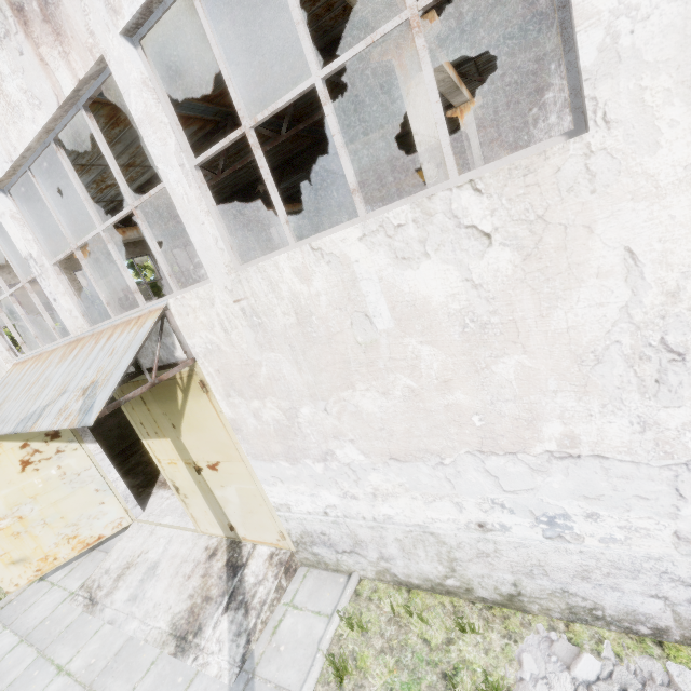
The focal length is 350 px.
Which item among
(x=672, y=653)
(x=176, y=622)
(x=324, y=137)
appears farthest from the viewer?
(x=324, y=137)

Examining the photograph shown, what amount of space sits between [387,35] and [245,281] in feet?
9.03

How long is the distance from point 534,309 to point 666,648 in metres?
4.21

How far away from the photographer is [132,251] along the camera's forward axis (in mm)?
16797

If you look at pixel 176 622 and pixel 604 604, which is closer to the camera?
pixel 604 604

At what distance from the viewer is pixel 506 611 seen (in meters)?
4.69

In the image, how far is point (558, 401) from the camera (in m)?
3.28

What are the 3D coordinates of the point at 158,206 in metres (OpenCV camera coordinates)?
(-9.38, -6.95, 17.30)

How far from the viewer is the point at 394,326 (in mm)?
3670

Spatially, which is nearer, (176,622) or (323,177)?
(176,622)

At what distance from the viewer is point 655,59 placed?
216cm

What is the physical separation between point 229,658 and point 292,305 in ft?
18.4

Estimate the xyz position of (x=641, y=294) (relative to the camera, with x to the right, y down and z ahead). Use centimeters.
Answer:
(229, -40, 267)

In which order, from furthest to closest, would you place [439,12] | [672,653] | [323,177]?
1. [323,177]
2. [439,12]
3. [672,653]

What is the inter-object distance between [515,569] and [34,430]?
22.0 ft

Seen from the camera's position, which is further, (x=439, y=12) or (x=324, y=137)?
(x=324, y=137)

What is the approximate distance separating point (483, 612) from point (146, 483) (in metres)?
10.5

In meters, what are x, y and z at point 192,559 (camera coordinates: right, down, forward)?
(-3.24, 4.55, 7.33)

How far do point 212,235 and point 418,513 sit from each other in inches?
176

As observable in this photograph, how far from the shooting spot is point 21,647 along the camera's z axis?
7168 millimetres

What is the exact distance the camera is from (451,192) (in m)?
2.93

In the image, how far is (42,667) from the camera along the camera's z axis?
6508 mm

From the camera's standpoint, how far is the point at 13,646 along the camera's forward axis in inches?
286
